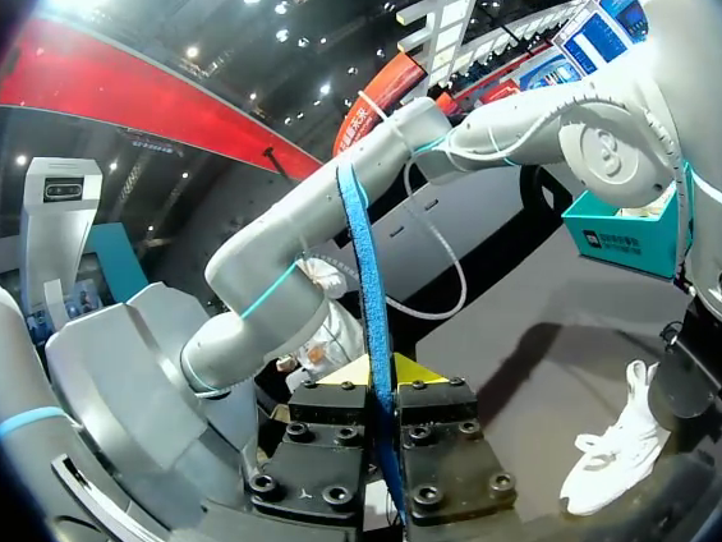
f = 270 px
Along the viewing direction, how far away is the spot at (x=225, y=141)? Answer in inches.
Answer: 196.8in.
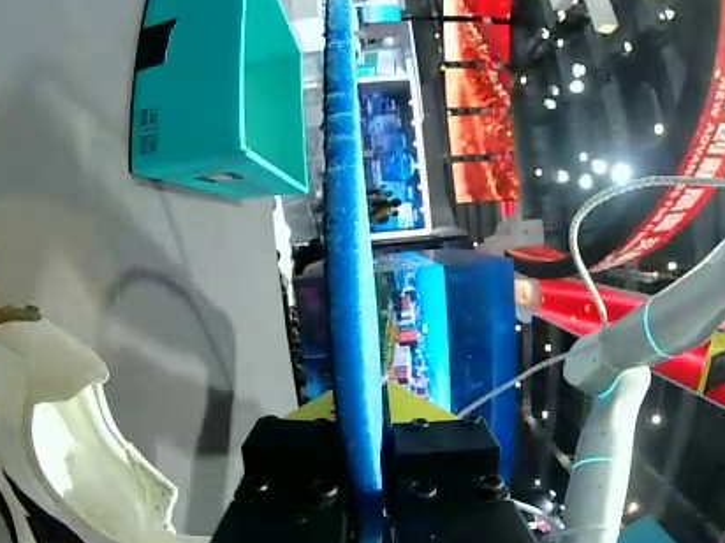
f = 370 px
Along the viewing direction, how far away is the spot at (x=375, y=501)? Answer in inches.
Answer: 3.2in.
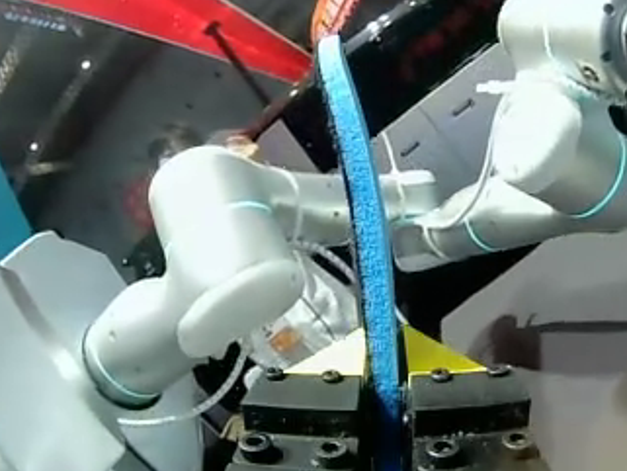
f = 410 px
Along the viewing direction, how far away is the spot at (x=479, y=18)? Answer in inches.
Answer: 88.1in.
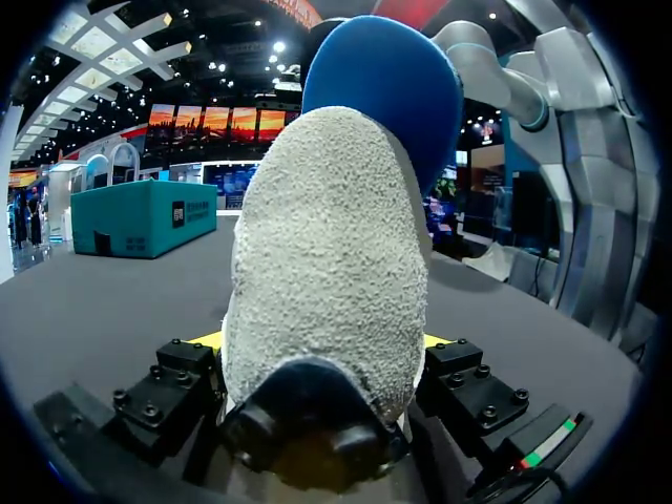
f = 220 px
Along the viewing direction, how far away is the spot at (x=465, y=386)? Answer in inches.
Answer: 2.1in.
